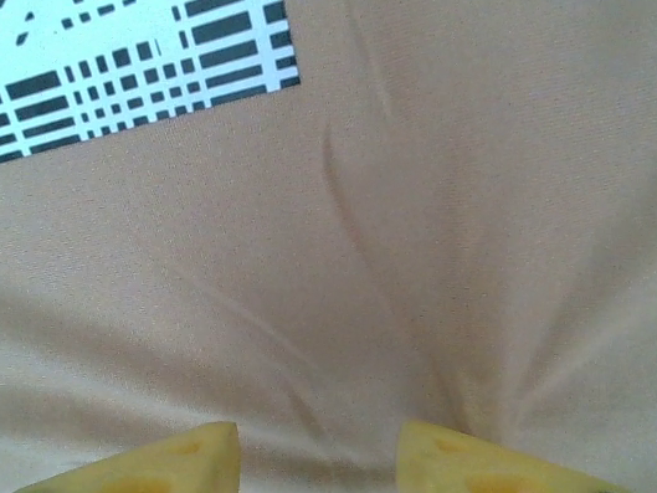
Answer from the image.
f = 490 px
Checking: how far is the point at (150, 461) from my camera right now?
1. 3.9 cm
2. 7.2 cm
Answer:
2
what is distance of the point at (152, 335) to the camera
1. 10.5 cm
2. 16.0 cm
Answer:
1
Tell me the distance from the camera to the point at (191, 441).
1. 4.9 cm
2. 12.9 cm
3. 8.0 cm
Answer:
3
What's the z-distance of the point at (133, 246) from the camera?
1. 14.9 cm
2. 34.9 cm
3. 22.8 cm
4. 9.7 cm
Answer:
4
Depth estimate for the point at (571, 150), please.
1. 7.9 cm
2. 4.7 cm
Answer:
1
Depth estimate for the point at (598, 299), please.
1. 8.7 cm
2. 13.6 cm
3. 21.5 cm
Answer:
1
